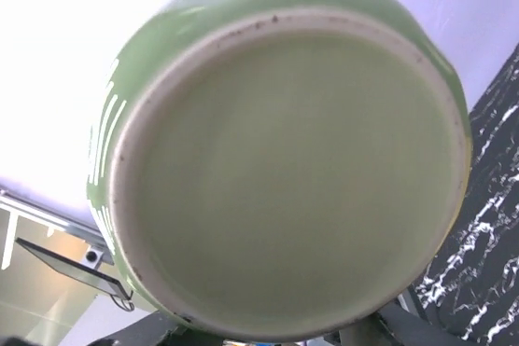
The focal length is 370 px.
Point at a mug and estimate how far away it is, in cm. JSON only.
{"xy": [280, 143], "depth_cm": 7.4}
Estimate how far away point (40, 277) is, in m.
2.69
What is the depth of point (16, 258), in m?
2.62
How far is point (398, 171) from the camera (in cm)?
7.9
